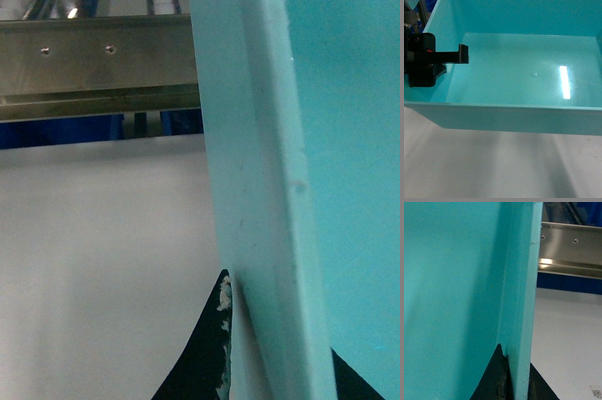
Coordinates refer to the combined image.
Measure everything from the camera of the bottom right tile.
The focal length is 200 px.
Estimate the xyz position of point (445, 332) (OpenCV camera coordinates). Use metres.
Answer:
(-0.050, 0.028, 0.174)

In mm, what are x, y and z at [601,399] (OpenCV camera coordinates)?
(164, 165, 350)

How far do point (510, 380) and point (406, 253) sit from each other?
16.5 cm

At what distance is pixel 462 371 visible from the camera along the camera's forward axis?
6.54 inches

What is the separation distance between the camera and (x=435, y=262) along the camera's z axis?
0.189 meters

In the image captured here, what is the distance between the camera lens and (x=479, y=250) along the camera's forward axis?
195mm

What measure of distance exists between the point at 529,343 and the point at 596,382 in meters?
0.353

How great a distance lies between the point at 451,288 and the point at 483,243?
54 mm

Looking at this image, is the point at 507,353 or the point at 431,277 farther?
the point at 431,277

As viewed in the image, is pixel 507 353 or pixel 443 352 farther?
pixel 443 352

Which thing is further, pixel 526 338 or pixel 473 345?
pixel 473 345

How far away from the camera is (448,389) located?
0.526 ft

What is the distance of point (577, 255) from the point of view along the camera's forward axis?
0.390 metres

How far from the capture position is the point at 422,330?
17.3 centimetres

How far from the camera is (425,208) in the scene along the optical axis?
20.0 cm

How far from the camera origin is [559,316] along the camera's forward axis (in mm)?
460

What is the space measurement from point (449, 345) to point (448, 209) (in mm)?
134
